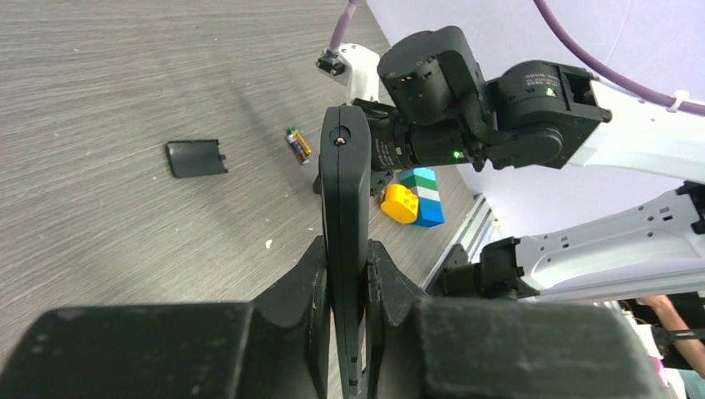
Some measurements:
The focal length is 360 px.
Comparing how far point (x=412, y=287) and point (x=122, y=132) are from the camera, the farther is point (x=122, y=132).
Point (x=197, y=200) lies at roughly 14.0 inches from the camera.
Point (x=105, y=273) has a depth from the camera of 11.2 inches.
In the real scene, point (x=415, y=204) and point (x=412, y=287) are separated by 18.6 inches, point to point.
